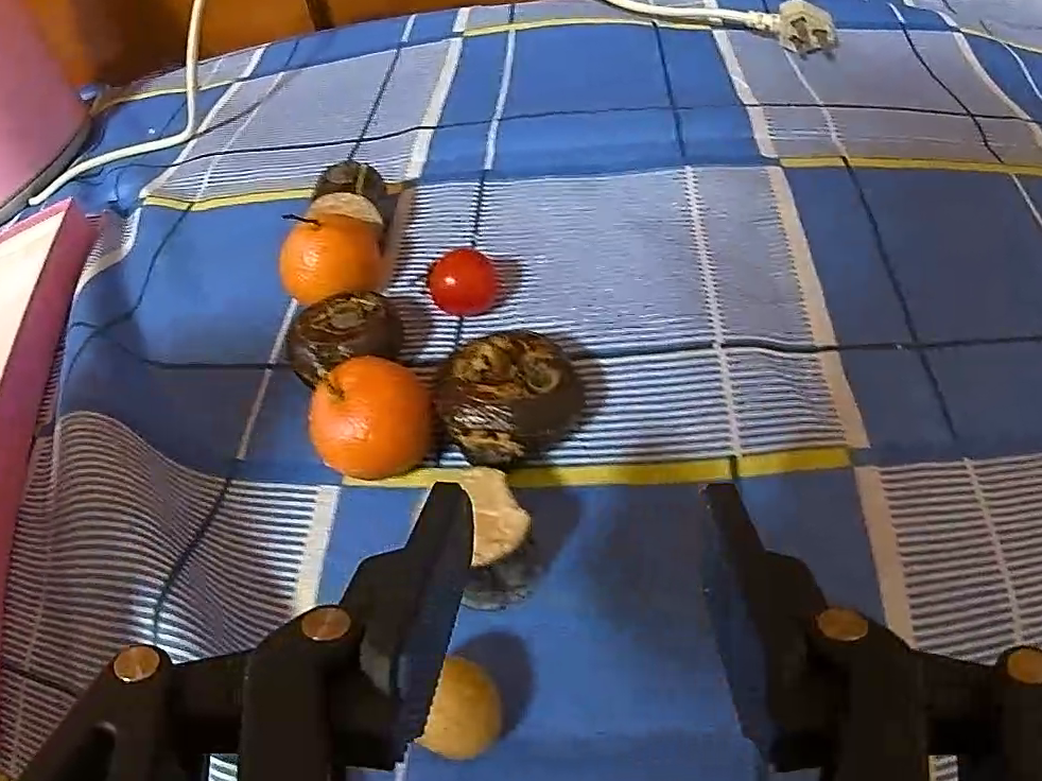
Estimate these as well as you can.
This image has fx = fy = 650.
(1) Estimate how far from the lens the blue checked tablecloth located at column 915, row 263 is.
Solution: 10 inches, roughly.
(2) Ignore everything else; how wide is the small red tomato located at column 463, row 282?
Solution: Something like 1 inch.
(3) For this photo, is the dark mottled fruit located at column 506, row 395 or the tan round fruit located at column 461, row 709 closer to the camera?
Solution: Going with the tan round fruit.
(4) What distance separates the dark mottled fruit located at column 506, row 395 from the tan round fruit located at column 461, row 709?
Solution: 4 inches
(5) closer to camera: the small red tomato located at column 463, row 282 or the plug located at column 806, row 27?
Solution: The small red tomato, it seems.
